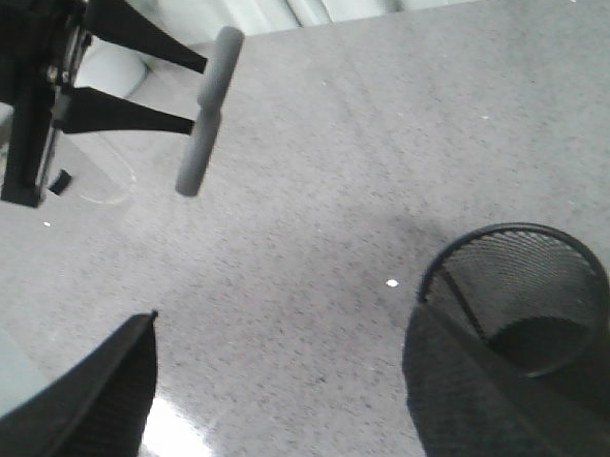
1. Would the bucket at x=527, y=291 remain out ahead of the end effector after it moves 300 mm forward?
no
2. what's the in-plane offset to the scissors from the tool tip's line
33 mm left, 47 mm up
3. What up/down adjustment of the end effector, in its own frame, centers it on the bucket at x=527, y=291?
83 mm down
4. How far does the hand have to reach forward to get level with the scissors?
143 mm
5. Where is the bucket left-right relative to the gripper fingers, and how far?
149 mm right
